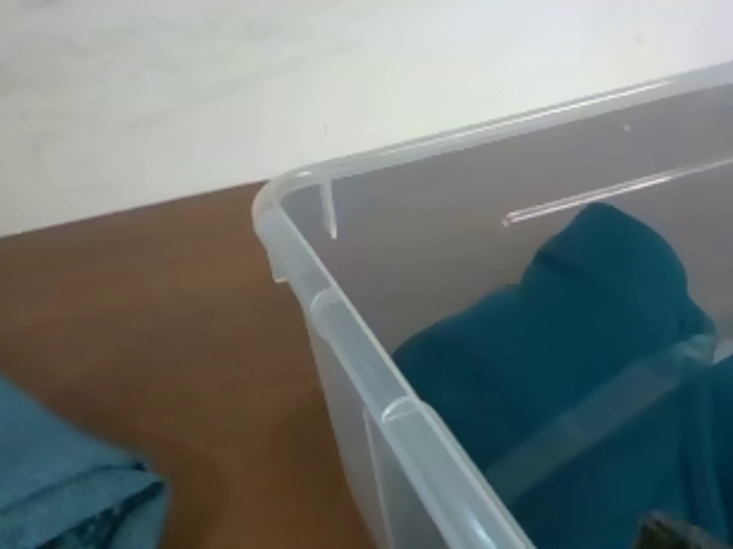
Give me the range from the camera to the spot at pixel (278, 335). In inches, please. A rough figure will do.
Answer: 17 in, roughly.
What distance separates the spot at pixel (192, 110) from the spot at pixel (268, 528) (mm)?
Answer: 365 mm
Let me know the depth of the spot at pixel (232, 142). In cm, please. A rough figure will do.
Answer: Its depth is about 60 cm.
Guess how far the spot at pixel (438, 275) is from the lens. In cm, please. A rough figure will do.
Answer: Around 31 cm.
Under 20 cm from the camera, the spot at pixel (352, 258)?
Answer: no
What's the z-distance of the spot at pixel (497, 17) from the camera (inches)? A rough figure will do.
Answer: Around 24 in.
